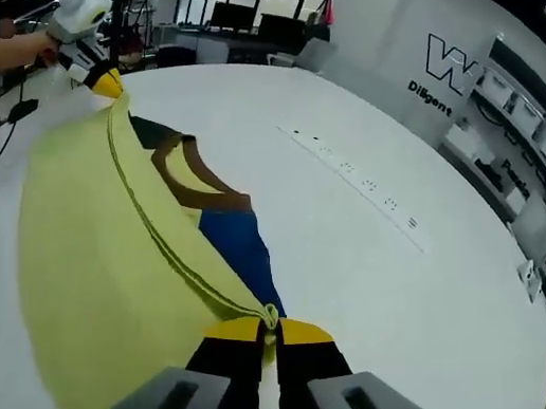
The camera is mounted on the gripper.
Which is nearest the camera out of the white table at (390, 268) and the blue sleeve at (237, 252)? the blue sleeve
Depth of point (347, 270) from the viewer, in mm? No need to be exact. Spell it out. one hundred eighty-nine millimetres
What is the depth value of the yellow T-shirt at (88, 248), in mm? No need to be exact. Spell it out. one hundred twenty-five millimetres
What's the camera depth reading for point (297, 208), in mm? No need to be exact. Spell it out. two hundred twenty-seven millimetres
How far back from point (299, 334) is point (103, 219) along the optical axis, in mm? No need to be exact. Spell it out. fifty-eight millimetres
